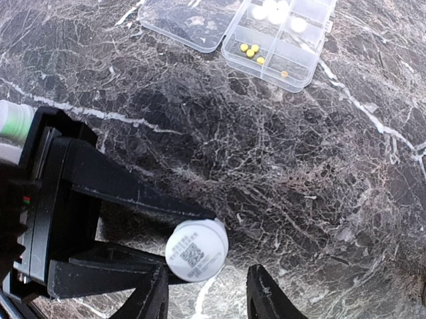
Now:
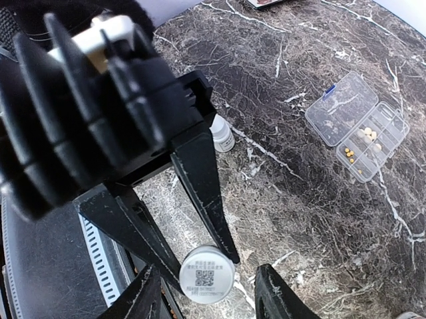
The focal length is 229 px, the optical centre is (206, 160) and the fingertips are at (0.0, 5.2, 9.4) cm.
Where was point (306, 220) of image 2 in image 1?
[219, 205]
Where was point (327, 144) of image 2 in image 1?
[204, 51]
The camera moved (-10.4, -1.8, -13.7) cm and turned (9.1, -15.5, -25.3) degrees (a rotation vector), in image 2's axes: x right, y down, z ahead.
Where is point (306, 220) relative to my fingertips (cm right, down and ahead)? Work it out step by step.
Match in image 1: (219, 205)
Lens distortion: too large to triangulate
Depth ≈ 27.4 cm
Right of the camera ≈ 13.1 cm
Down from the camera ≈ 7.9 cm
From the fingertips = (right, down, depth) - fingertips = (13.1, 7.9, 27.4) - (0.0, 5.2, 9.4) = (13.1, 2.7, 18.0) cm
Is that point where the fingertips would close? no
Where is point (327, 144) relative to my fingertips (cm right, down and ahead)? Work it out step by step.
Match in image 1: (204, 51)
Lens distortion: too large to triangulate
Depth ≈ 28.9 cm
Right of the camera ≈ 17.0 cm
Down from the camera ≈ -2.2 cm
From the fingertips = (right, down, depth) - fingertips = (17.0, -2.2, 28.9) - (0.0, 5.2, 9.4) = (17.0, -7.4, 19.5) cm
Is that point where the fingertips would close? no
